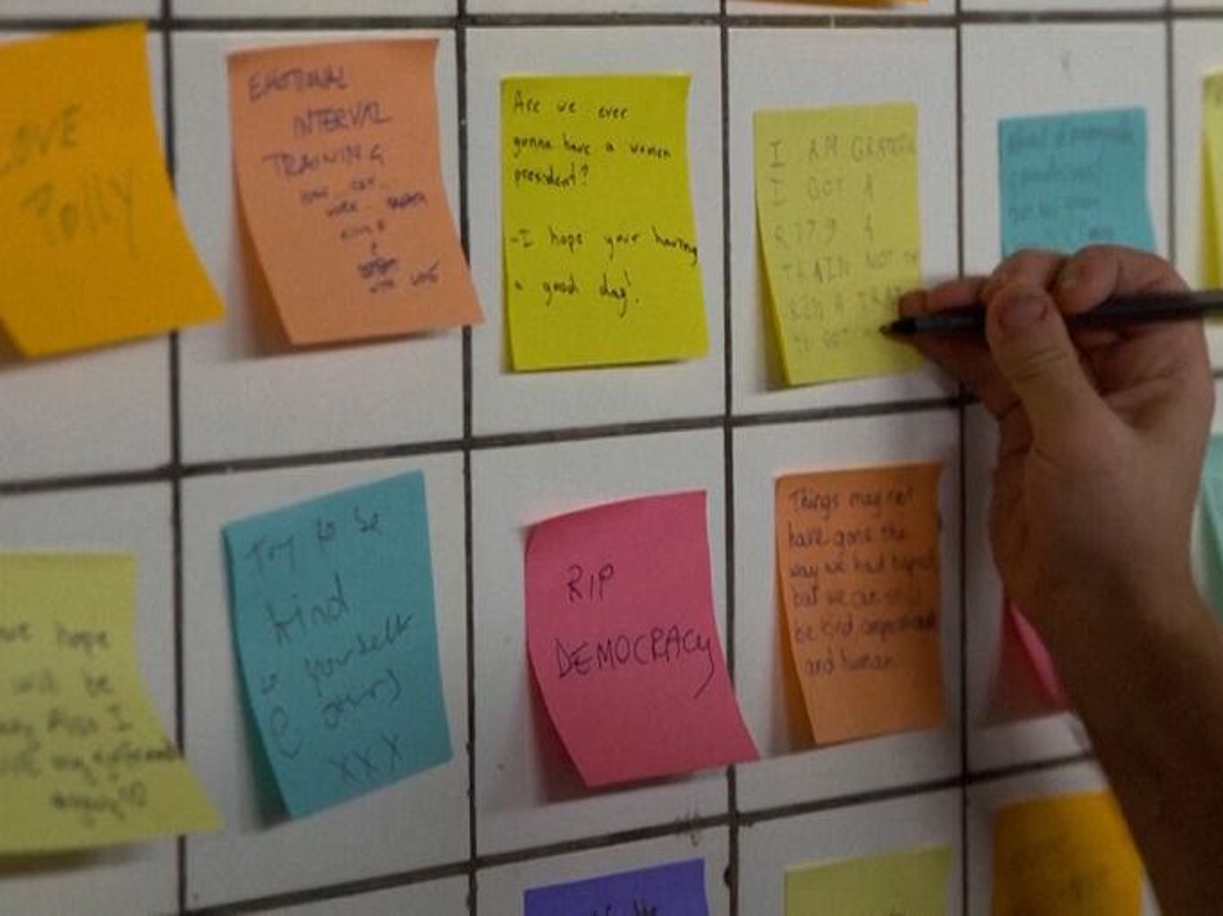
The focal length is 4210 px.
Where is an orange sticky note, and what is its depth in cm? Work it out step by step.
Location: (348, 189)
Edges: (305, 47), (391, 336)
Apparent size = sqrt((391 - 305)**2 + (336 - 47)**2) = 302 px
Actual size ~ 7.6 cm
Distance from the camera = focal length * actual size / apparent size = 4210 * 7.6 / 302 = 105.9 cm
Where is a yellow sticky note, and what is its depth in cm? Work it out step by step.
Location: (599, 221)
Edges: (587, 77), (610, 362)
Apparent size = sqrt((610 - 587)**2 + (362 - 77)**2) = 286 px
Actual size ~ 7.5 cm
Distance from the camera = focal length * actual size / apparent size = 4210 * 7.5 / 286 = 110.4 cm
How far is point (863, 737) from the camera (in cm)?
116.8
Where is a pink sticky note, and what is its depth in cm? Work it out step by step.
Location: (632, 639)
Edges: (601, 506), (662, 777)
Apparent size = sqrt((662 - 601)**2 + (777 - 506)**2) = 278 px
Actual size ~ 7.4 cm
Distance from the camera = focal length * actual size / apparent size = 4210 * 7.4 / 278 = 112.1 cm
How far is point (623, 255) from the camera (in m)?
1.109
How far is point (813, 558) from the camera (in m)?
1.155
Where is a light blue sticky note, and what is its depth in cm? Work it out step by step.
Location: (341, 639)
Edges: (338, 492), (345, 798)
Apparent size = sqrt((345 - 338)**2 + (798 - 492)**2) = 306 px
Actual size ~ 7.7 cm
Distance from the camera = focal length * actual size / apparent size = 4210 * 7.7 / 306 = 105.9 cm
